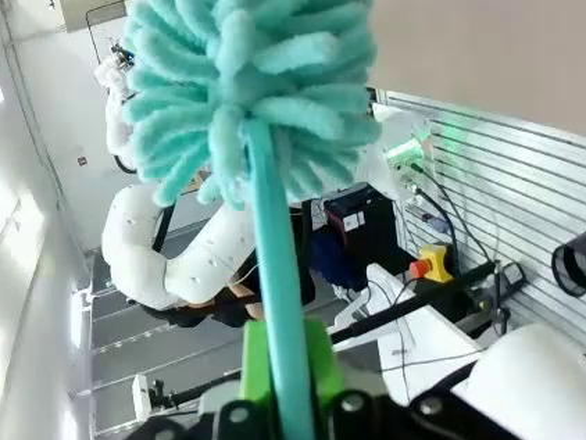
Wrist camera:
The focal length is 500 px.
The spot at pixel 510,117 and the spot at pixel 36,321: how much farther off is the second one? (Unit: inches)
=> ~110.9 inches
Can you tell how far the spot at pixel 88,215 is from the camera? (Unit: inches)
=> ~231.2 inches
In this picture, how far from the camera is the spot at pixel 403,6? (Unit: inches)
=> ~27.2 inches
The spot at pixel 476,21 is it farther from camera than the spot at pixel 20,414? True or false?
=> false
Estimate the camera's range to the spot at pixel 310,179. (Unit: inches)
=> ~5.6 inches
